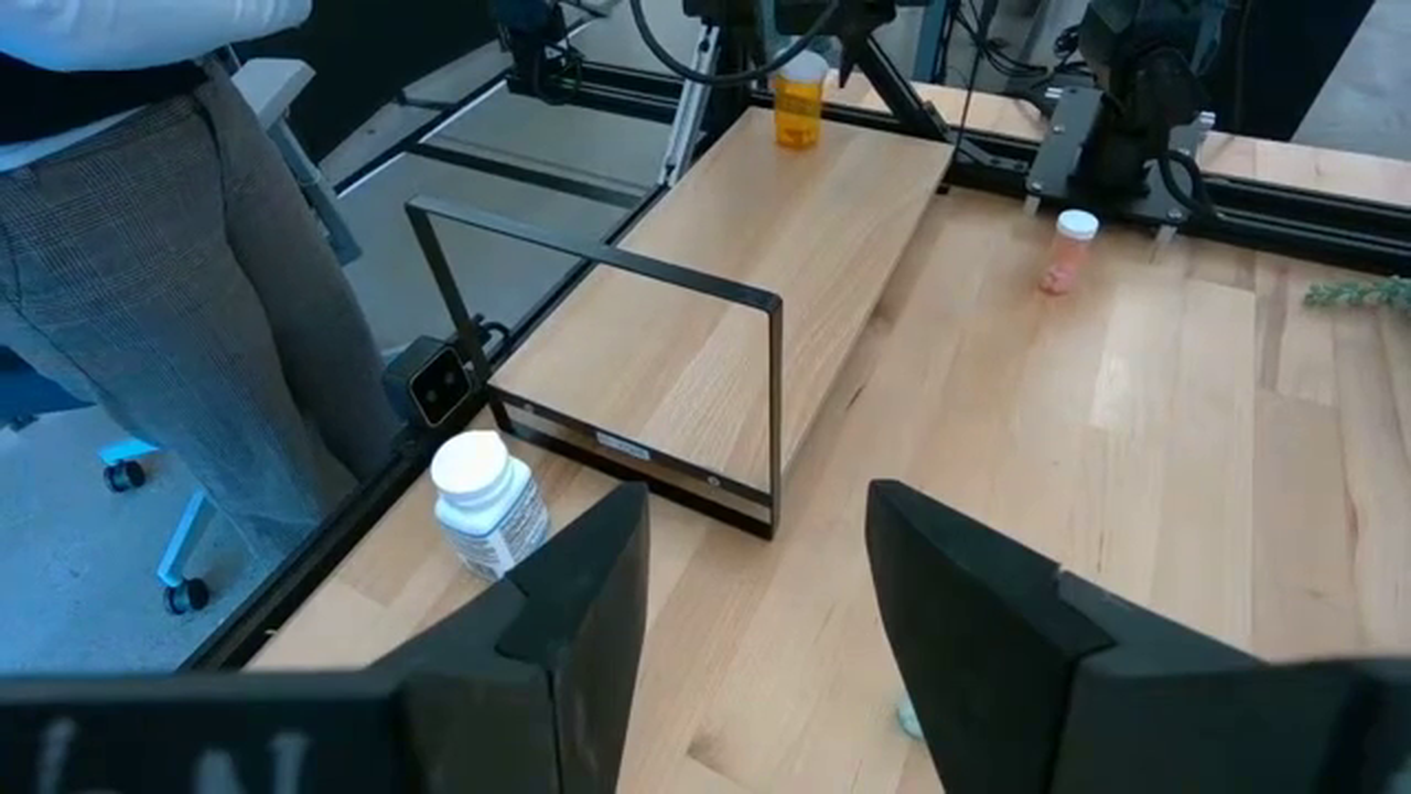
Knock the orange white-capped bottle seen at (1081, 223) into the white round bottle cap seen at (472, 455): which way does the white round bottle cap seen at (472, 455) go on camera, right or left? left
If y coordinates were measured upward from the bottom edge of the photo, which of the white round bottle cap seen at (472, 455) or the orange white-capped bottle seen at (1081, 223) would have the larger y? the orange white-capped bottle
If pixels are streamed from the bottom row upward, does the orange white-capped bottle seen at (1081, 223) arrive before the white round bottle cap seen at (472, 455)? no
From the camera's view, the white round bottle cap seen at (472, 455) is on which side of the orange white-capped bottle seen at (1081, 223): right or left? left
